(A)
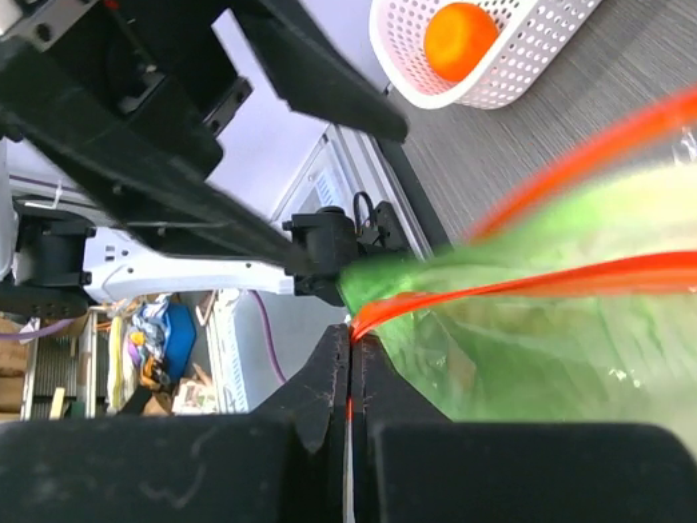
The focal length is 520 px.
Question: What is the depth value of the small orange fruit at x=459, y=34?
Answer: 19.9 in

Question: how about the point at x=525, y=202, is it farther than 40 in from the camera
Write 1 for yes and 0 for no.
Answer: 0

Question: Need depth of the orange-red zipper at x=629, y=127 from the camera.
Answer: 16.1 in

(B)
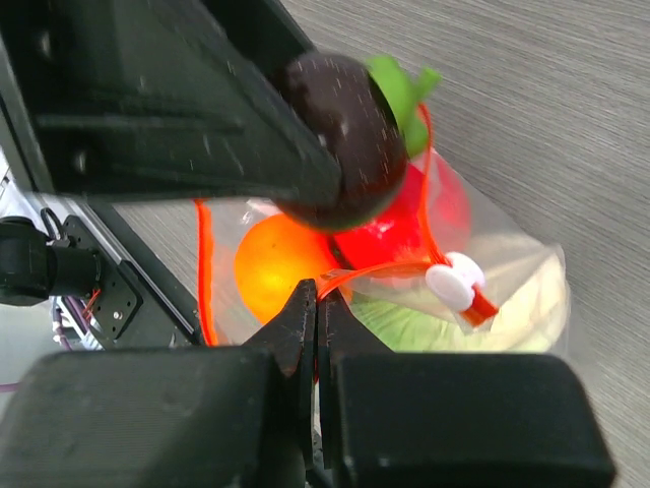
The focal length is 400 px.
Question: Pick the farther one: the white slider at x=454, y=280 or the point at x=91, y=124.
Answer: The white slider at x=454, y=280

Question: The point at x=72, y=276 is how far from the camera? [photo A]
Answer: 18.8 in

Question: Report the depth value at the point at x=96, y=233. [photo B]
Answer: 21.3 in

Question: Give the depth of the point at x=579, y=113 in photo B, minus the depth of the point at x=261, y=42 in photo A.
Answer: 3.2 in

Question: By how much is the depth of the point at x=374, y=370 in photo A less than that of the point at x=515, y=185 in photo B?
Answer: 8.4 in

